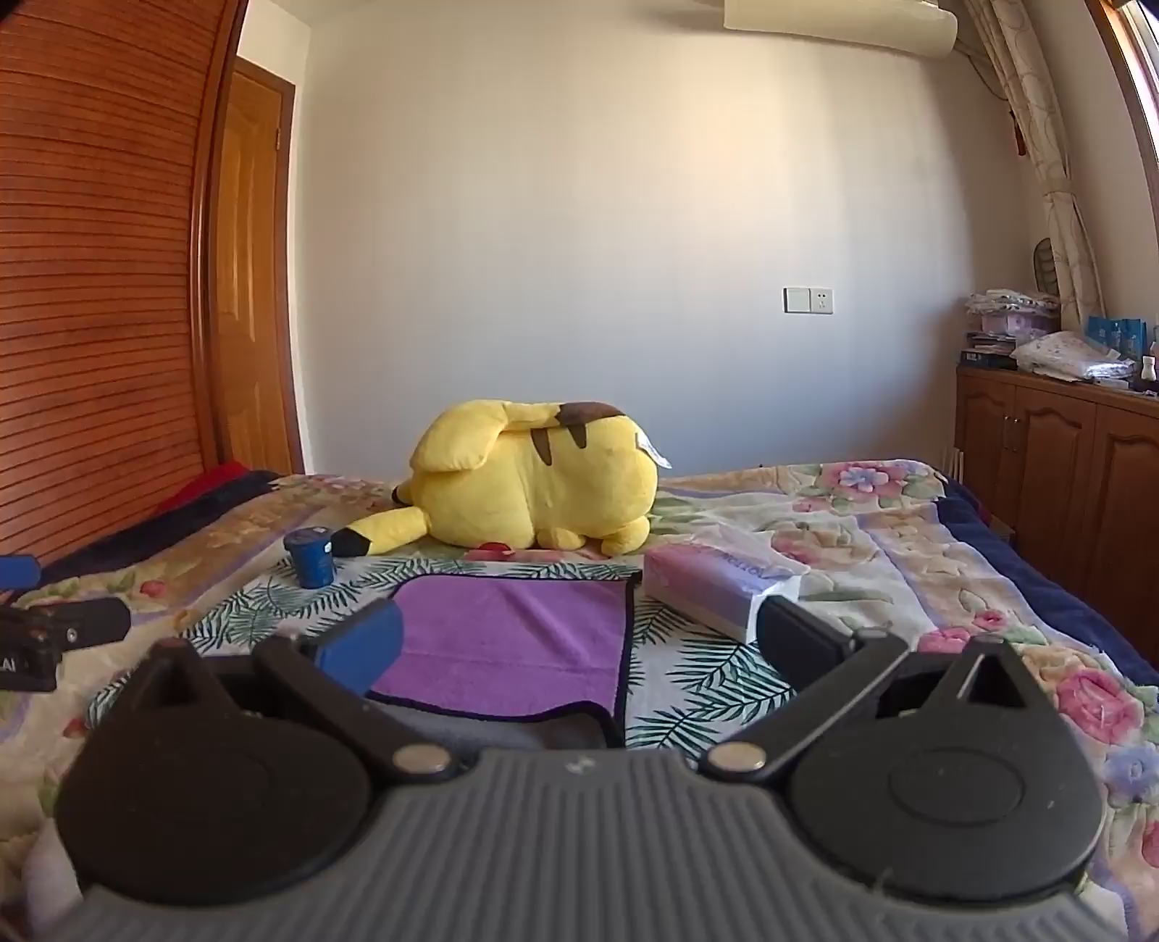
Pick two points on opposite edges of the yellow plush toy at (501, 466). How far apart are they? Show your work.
True size ≈ 21.7 cm
Edges: (501, 401), (501, 543)
Size in pixels = 543 - 401 = 142 px
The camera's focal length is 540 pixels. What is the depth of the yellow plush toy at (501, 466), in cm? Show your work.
Distance from the camera = focal length * true size / size in pixels = 540 * 21.7 / 142 = 82.5 cm
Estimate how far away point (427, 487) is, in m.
0.790
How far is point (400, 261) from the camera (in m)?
1.767
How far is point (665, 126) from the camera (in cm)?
151.8
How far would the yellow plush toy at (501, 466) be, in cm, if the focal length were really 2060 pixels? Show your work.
Distance from the camera = focal length * true size / size in pixels = 2060 * 21.7 / 142 = 314.8 cm
